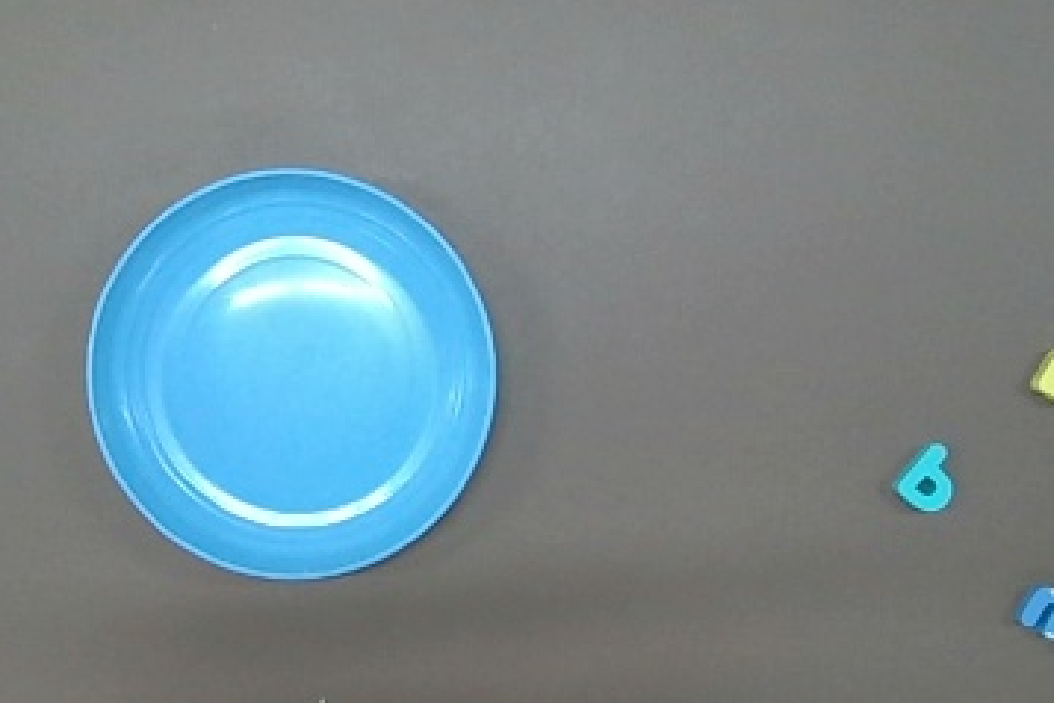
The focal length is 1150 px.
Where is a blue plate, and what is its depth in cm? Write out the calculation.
Position in the image: (296, 415)
Edges: (87, 376), (497, 376)
Apparent size = 497 − 87 = 410 px
Real size ≈ 19.9 cm
Depth = focal length × real size / apparent size = 1150 × 19.9 / 410 = 55.8 cm
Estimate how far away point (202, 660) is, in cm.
58.7
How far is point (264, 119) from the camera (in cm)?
56.6
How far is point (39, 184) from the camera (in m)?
0.57
